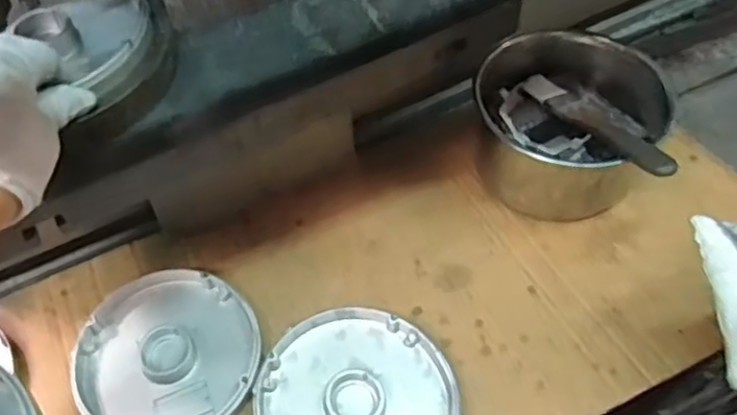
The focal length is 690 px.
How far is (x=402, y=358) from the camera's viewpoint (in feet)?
1.709

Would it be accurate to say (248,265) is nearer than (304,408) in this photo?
No

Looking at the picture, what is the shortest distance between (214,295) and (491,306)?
22.0 centimetres

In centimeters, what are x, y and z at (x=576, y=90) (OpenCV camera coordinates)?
(18.2, -10.4, 62.5)

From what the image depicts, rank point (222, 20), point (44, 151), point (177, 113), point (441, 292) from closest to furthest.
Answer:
point (44, 151), point (177, 113), point (222, 20), point (441, 292)

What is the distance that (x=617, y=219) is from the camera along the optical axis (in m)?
0.606

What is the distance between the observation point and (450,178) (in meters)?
0.626

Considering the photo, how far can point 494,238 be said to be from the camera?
1.921 feet

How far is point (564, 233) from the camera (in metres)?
0.596

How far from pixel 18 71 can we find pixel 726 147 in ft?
2.005

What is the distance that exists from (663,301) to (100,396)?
1.413 feet

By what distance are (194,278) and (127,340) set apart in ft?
0.230

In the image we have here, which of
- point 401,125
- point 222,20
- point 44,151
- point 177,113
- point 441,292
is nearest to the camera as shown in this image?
point 44,151

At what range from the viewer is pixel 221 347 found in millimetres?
520

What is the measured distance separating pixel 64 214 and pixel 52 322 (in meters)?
0.167

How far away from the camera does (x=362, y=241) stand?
1.907ft

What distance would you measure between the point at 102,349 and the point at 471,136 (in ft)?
1.255

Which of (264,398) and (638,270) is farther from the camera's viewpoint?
(638,270)

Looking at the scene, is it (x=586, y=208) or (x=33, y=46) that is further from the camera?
(x=586, y=208)

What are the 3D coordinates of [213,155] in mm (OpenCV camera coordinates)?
(-102, -34, 440)

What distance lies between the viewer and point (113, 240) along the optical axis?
0.581 m

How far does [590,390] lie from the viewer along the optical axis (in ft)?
1.668

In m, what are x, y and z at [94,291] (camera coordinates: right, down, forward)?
(-0.231, 0.071, 0.559)
